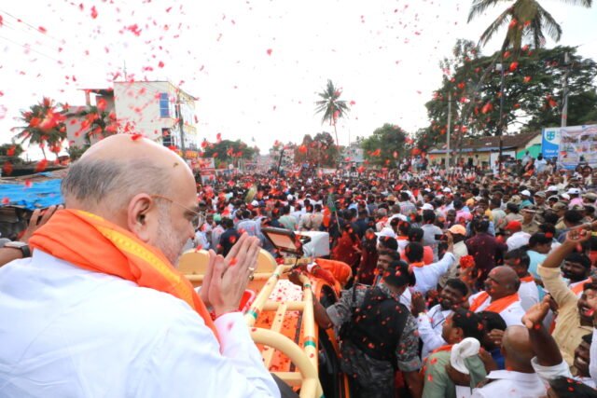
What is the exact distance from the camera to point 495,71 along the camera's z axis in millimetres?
25844

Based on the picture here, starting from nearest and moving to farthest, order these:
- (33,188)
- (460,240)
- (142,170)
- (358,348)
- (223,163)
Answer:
(142,170) → (358,348) → (460,240) → (33,188) → (223,163)

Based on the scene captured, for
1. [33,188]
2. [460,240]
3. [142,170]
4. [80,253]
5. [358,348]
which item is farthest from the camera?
[33,188]

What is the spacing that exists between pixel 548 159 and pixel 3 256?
25143 millimetres

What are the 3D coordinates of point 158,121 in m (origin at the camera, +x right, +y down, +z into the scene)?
(-15.10, -8.32, 38.69)

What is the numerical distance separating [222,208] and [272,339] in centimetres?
1085

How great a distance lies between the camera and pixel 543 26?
20.6 meters

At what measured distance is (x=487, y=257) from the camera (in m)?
5.90

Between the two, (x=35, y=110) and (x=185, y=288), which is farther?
(x=35, y=110)

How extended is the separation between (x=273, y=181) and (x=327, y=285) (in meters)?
27.3

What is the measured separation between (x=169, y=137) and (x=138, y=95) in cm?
620

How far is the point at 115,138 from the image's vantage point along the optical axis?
4.33ft

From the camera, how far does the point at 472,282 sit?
16.9 ft

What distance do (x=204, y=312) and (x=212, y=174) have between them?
2909 cm

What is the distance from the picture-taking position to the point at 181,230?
136 centimetres

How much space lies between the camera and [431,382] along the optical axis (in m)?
2.89

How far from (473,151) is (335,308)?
4166cm

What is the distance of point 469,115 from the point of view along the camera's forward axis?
106 feet

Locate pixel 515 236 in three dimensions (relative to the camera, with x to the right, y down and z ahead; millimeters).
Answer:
(3819, 657, 6336)

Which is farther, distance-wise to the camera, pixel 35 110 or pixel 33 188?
pixel 35 110

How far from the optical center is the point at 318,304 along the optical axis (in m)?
3.04

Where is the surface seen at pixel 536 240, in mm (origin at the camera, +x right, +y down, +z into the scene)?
(3441, 606, 5195)

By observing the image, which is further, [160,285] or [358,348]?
[358,348]
